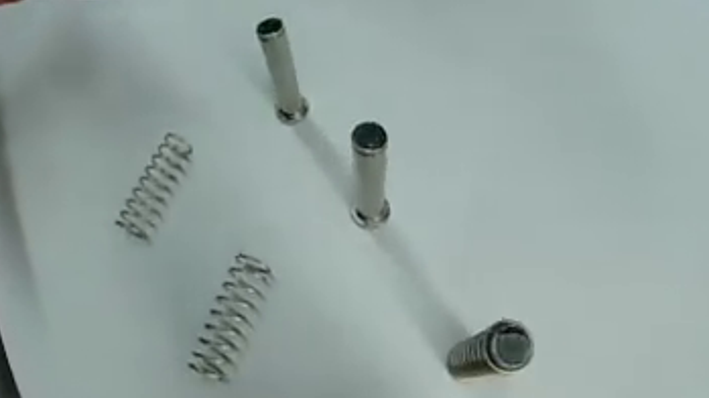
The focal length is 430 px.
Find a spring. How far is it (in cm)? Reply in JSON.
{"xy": [232, 317], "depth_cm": 17.5}
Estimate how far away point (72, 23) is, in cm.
27.0
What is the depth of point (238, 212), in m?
0.192
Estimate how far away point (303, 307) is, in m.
0.174
